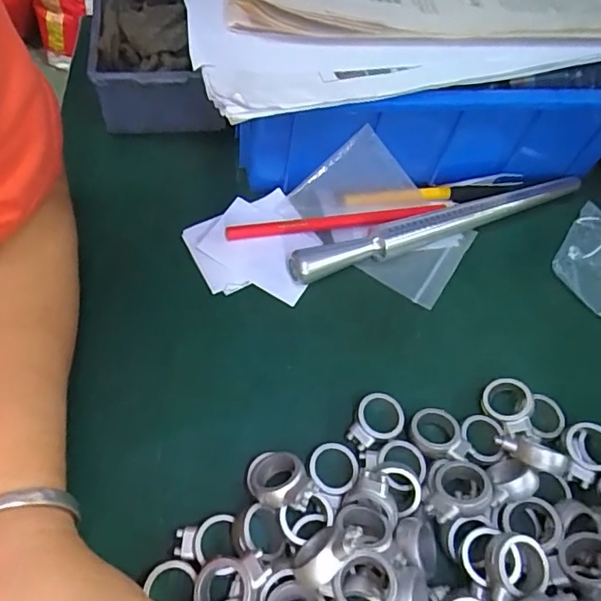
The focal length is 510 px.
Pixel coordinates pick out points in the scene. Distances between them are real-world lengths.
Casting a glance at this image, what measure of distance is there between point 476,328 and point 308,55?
0.656 feet

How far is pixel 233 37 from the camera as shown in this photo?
0.310 meters

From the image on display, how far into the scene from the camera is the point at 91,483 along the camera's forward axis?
24.7cm

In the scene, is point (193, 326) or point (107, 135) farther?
point (107, 135)

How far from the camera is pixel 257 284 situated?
1.073 feet

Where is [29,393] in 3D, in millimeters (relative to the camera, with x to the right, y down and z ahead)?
(-114, 39, 210)

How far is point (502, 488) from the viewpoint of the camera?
25.9cm

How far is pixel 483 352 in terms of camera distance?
0.320 m

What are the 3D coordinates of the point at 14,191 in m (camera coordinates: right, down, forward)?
(-0.113, -0.043, 0.195)

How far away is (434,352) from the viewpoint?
1.043 feet

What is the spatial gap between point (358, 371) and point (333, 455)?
5.4cm

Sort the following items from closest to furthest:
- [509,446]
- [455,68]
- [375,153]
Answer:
[509,446] < [455,68] < [375,153]

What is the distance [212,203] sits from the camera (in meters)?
0.353

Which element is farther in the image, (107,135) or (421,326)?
(107,135)

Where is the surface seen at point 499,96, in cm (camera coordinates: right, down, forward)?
(12.1, -12.5, 31.8)

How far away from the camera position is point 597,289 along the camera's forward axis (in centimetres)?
35.4

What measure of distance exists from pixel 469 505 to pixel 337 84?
24.0 centimetres

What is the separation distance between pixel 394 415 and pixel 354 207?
0.515 feet

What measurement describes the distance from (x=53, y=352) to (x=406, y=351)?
0.197 meters

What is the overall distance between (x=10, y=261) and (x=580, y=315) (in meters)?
0.338

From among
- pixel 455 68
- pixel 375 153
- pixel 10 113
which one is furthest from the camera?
pixel 375 153

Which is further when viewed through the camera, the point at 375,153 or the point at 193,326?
the point at 375,153

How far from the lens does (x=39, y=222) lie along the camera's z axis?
24.7 cm
